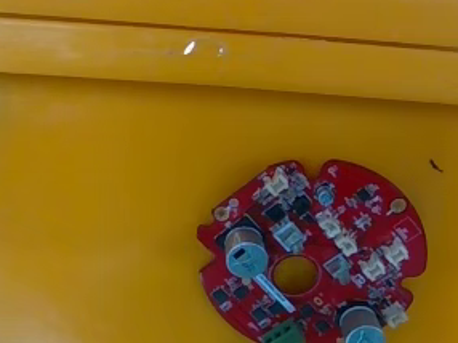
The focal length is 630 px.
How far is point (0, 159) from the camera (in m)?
0.250
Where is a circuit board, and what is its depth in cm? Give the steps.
Location: (357, 234)
Edge pixels: (209, 297), (415, 213)
Apparent span = sqrt((415 - 209)^2 + (297 - 213)^2) = 222 px
True span ≈ 9.0 cm
Depth = focal length * true span / apparent span = 630 * 9.0 / 222 = 25.5 cm
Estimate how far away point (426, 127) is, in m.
0.252
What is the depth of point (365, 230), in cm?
25.1
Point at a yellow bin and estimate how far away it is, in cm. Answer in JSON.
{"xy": [18, 21], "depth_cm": 17.1}
